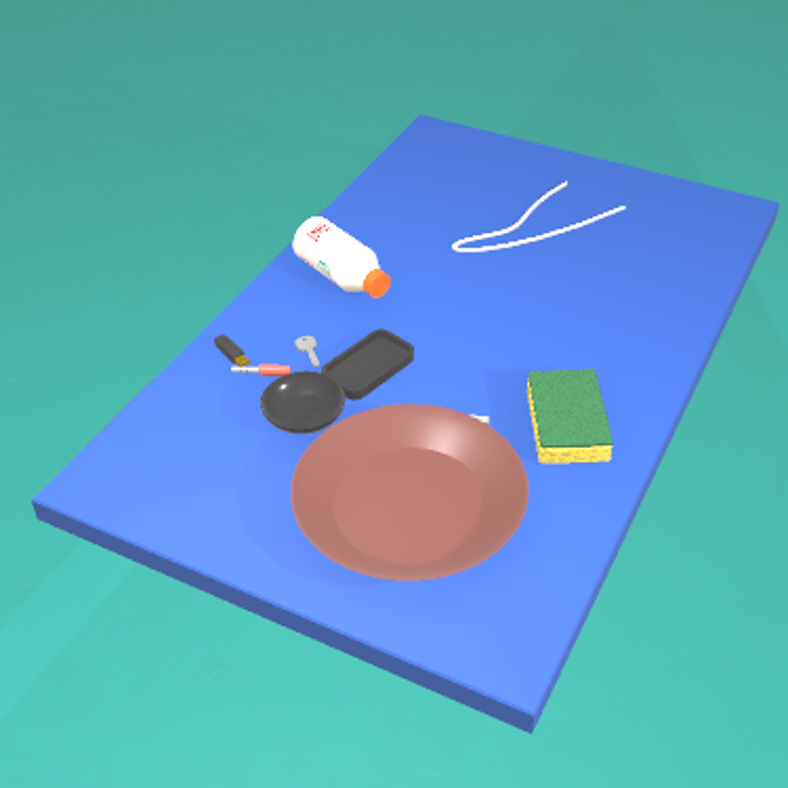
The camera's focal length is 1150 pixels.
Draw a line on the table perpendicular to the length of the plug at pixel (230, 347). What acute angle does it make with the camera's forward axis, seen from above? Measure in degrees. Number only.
52
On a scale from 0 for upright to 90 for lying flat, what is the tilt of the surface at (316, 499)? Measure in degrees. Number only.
57
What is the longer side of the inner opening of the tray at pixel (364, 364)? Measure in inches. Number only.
3.5
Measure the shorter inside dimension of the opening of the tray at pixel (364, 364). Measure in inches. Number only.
1.9
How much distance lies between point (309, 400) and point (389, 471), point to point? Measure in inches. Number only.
5.1
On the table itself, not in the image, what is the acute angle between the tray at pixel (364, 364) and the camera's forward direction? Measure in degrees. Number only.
44
